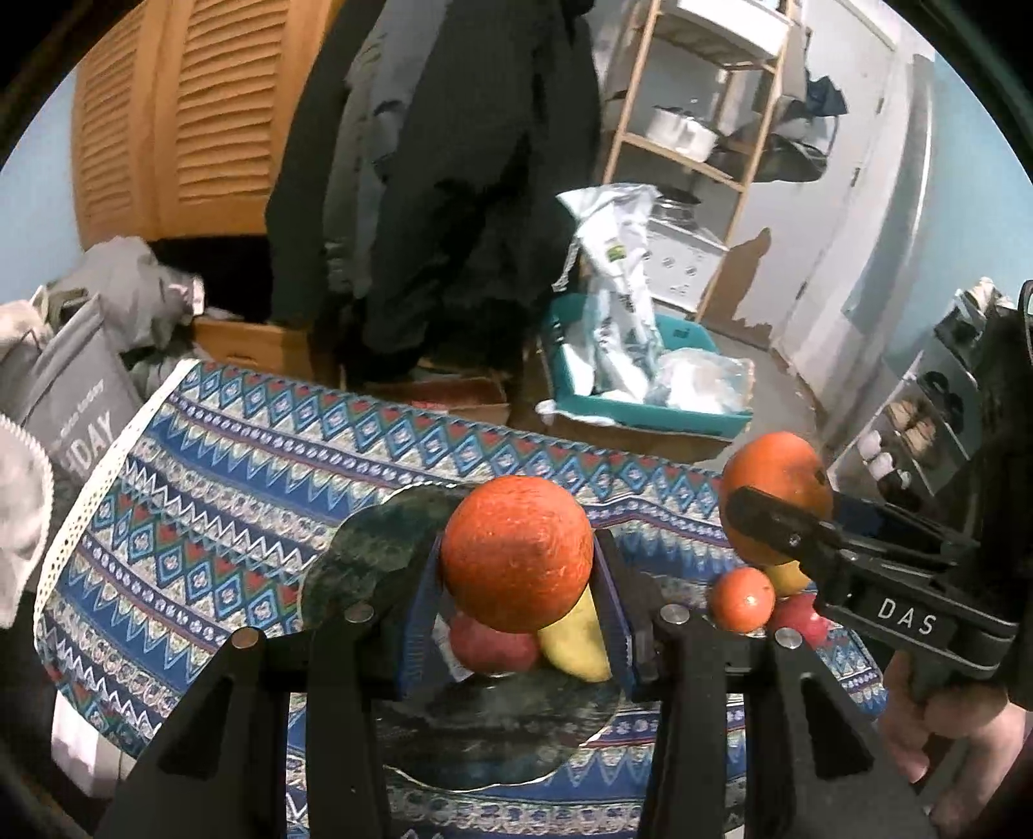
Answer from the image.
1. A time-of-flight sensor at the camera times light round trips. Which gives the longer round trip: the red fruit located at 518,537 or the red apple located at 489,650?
The red apple.
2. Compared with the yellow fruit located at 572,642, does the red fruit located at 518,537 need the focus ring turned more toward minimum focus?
Yes.
